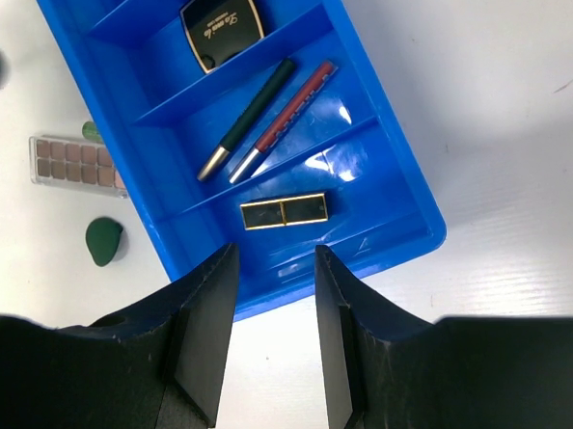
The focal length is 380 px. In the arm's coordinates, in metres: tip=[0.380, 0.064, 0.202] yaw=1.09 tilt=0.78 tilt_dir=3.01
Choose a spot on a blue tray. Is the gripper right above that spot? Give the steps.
Blue tray: pixel (378, 182)
Going straight down, the gripper lands at: (352, 196)
Offset right in the image ~ 0.021 m
Offset up in the image ~ 0.012 m
Image right, in the arm's axes = (cos(yaw), sin(yaw)) = (cos(1.09), sin(1.09)) = (0.462, 0.887)
Image up, in the arm's axes = (-sin(yaw), cos(yaw)) = (-0.887, 0.462)
Move = offset right * image right + offset up * image up = 0.021 * (0.462, 0.887) + 0.012 * (-0.887, 0.462) = (-0.001, 0.024) m
New position = tip + move = (0.380, 0.064) + (-0.001, 0.024) = (0.379, 0.088) m
Length of the move = sqrt((-0.001)**2 + 0.024**2) = 0.024 m
Lined up (within 0.02 m)? 0.024 >= 0.02, so no
